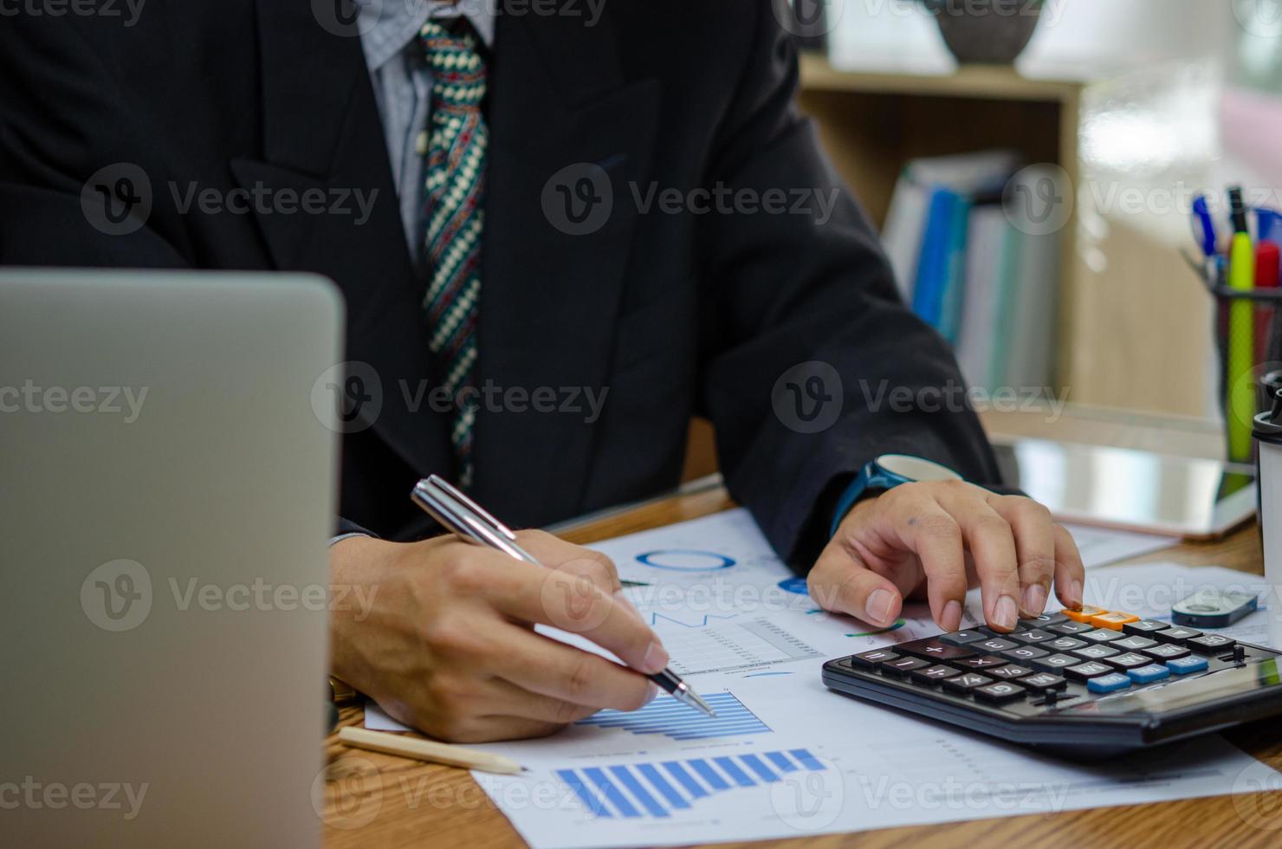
Operator: From this vantage point, how far off is the blue pen at column 1207, row 240?
Robot: 94.7 centimeters
Operator: To pick up the green marker, how wide is it across?
Robot: 1.1 centimeters
Operator: How wide does the blue pen at column 1207, row 240 measure?
Robot: 1.0 centimeters
Operator: Whats the length of the green marker
Robot: 13.4 centimeters
Operator: Which would the camera see as farther away: the silver pen at column 505, row 541 or the green marker?
Robot: the green marker
